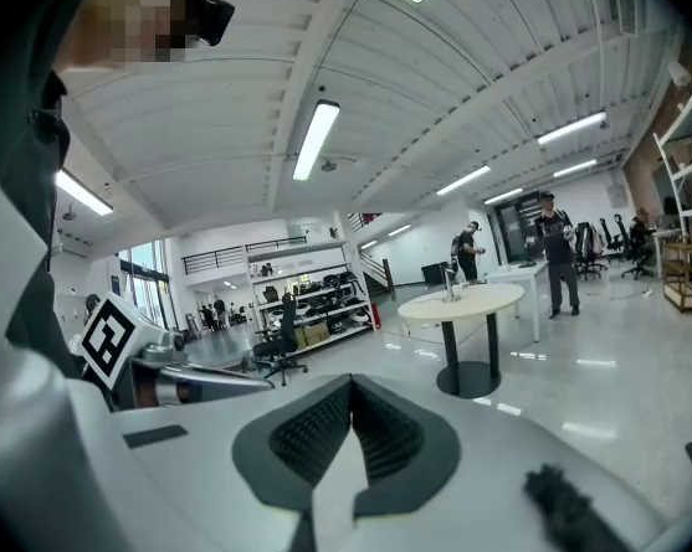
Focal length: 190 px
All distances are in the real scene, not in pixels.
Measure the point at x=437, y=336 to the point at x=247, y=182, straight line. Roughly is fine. That's roughly 3.8 m.
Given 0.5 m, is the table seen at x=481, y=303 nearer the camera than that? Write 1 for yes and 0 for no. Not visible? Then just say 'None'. 0
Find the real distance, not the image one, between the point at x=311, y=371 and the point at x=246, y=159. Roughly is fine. It's about 3.0 m.
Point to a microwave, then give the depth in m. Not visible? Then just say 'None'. None
